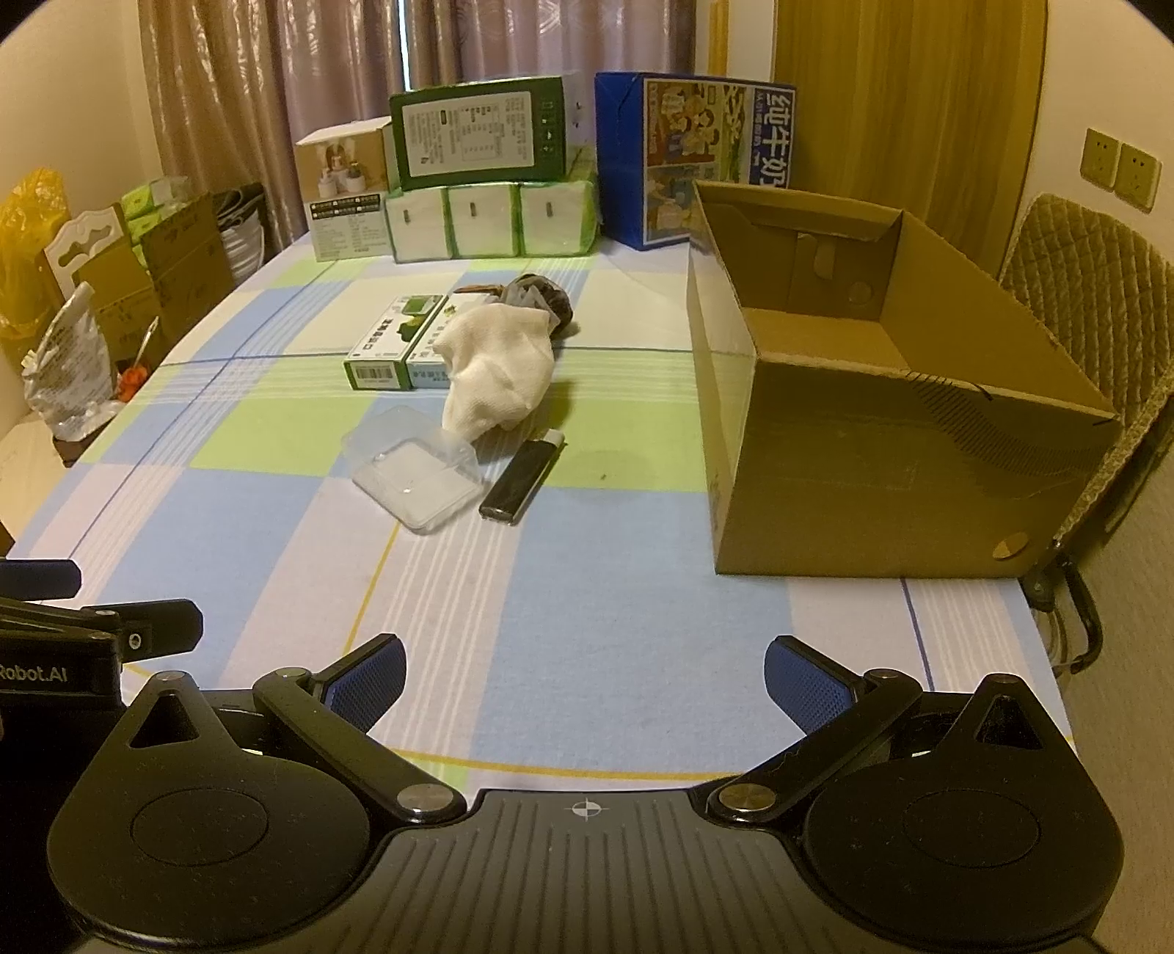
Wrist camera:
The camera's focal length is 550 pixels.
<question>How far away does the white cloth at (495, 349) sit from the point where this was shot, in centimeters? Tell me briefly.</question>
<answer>Approximately 34.0 cm.</answer>
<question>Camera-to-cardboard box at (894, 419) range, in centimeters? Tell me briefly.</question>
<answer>21.0 cm from the camera.</answer>
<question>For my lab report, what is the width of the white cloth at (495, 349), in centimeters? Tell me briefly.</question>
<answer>Approximately 6.9 cm.</answer>
